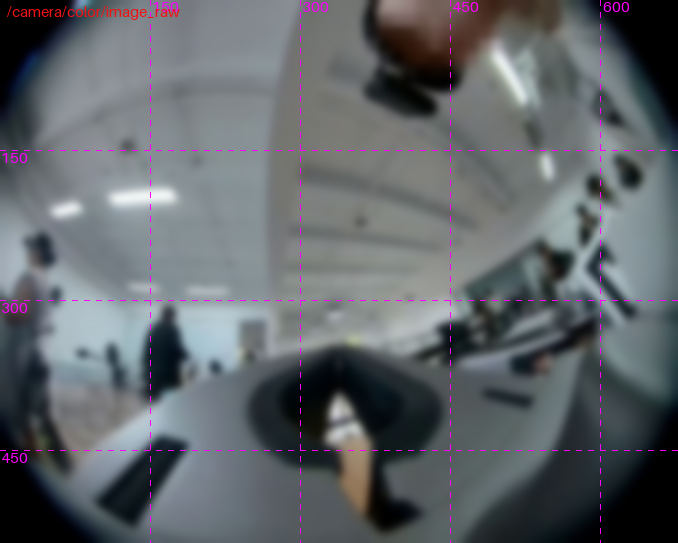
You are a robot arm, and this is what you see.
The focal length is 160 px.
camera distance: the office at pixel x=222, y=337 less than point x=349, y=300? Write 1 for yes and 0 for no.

1

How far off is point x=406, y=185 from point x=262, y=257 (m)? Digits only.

4.04

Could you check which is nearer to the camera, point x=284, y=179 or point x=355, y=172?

point x=284, y=179

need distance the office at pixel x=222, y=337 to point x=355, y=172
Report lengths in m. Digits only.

5.94

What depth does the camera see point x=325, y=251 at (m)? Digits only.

4.57

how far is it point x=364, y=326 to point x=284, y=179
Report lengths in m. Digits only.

7.76

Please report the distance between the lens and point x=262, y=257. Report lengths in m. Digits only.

4.28

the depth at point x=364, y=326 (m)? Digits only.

7.73

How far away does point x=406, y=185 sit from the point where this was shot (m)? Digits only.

2.93

